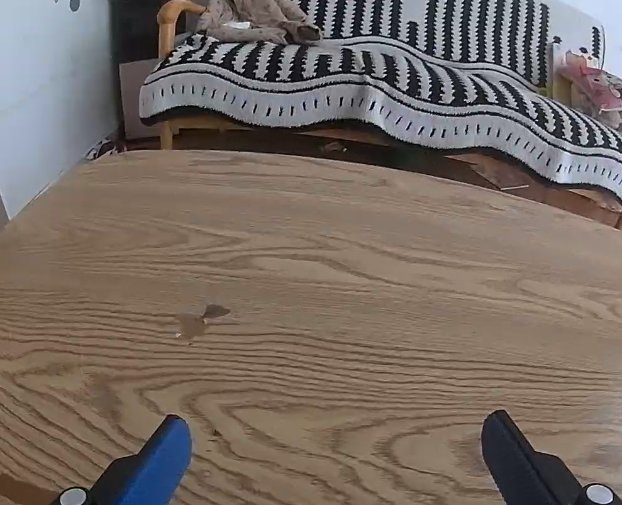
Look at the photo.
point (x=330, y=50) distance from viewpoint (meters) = 1.029
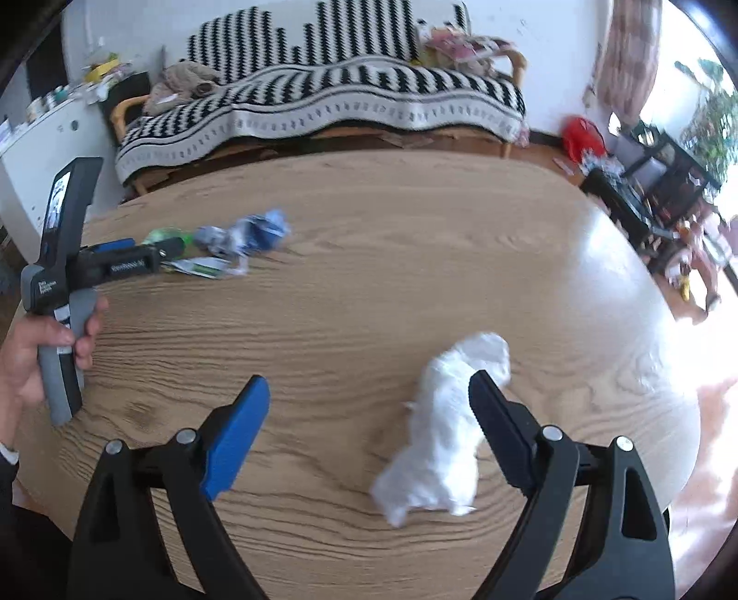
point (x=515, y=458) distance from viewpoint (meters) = 0.067
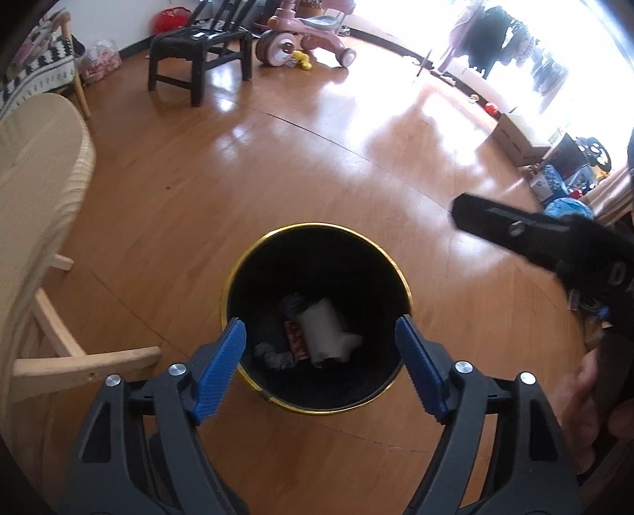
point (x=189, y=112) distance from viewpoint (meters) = 0.727
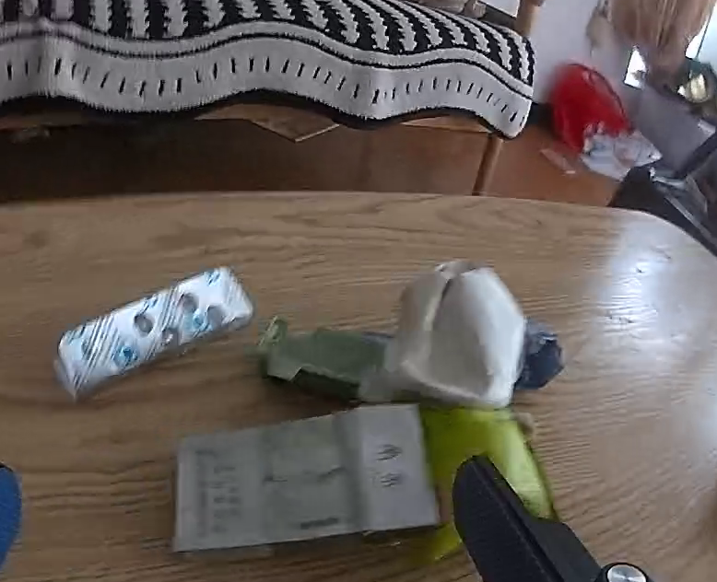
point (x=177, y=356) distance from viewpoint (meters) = 0.289
